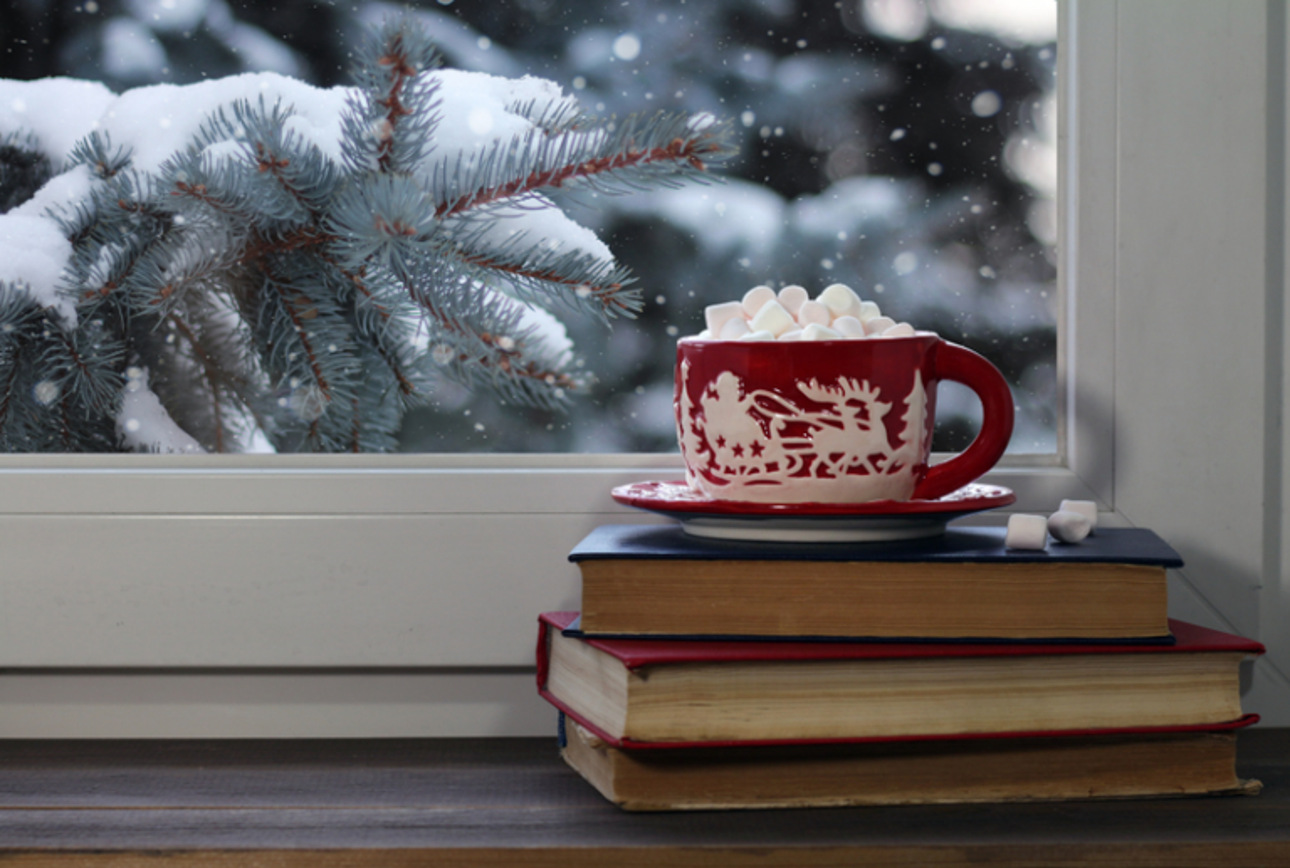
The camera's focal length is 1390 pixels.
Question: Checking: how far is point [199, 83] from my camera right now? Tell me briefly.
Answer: The camera is separated from point [199, 83] by 0.643 meters.

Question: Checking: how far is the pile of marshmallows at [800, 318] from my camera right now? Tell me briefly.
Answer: The camera is separated from the pile of marshmallows at [800, 318] by 0.530 meters.

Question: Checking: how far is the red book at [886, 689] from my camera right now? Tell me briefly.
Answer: The camera is separated from the red book at [886, 689] by 0.490 meters.

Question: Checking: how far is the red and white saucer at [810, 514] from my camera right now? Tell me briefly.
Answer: The camera is separated from the red and white saucer at [810, 514] by 0.505 meters.

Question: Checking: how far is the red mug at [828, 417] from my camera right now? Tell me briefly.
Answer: The camera is separated from the red mug at [828, 417] by 0.508 meters.

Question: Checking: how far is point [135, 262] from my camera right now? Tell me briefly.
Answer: The camera is separated from point [135, 262] by 0.633 meters.

